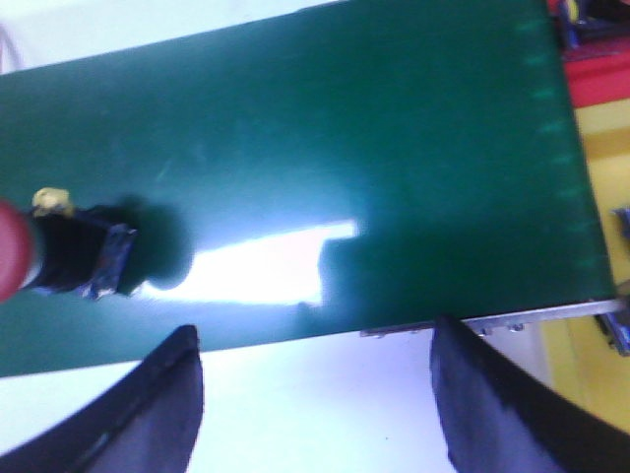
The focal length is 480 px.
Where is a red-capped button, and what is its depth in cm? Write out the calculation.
Location: (16, 240)
Edge pixels: (16, 210), (16, 292)
Size in the image = 292 - 210 = 82 px
Physical size ≈ 2.7 cm
Distance = focal length · physical size / size in the image = 480 · 2.7 / 82 = 15.8 cm
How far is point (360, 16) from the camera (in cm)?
22.0
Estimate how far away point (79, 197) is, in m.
0.228
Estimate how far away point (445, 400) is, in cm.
10.6
